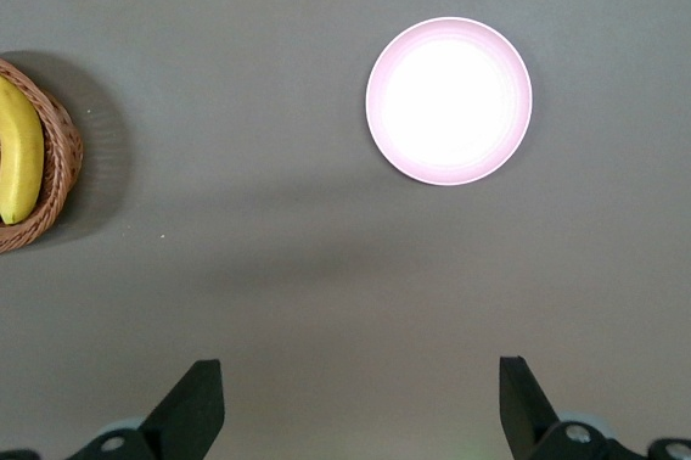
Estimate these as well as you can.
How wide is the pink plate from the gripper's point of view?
~19.5 centimetres
